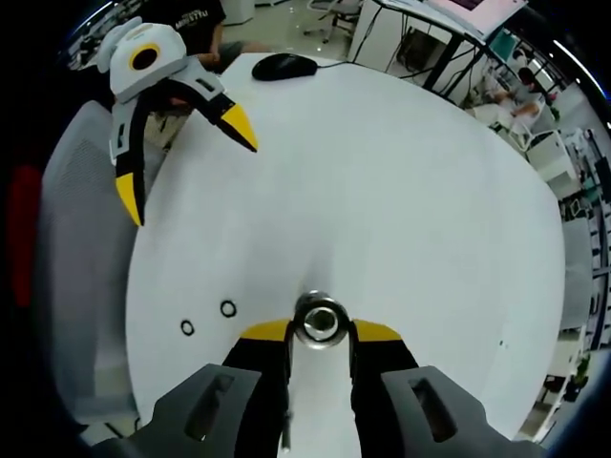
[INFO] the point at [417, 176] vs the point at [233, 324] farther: The point at [417, 176]
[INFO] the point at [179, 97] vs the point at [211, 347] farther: The point at [211, 347]
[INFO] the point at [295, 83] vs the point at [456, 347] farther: The point at [295, 83]
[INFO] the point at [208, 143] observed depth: 22.4 centimetres
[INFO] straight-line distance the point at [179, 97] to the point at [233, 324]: 24.0 centimetres
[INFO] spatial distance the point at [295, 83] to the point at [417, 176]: 23.8 centimetres
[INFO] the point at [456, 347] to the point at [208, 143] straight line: 43.8 centimetres
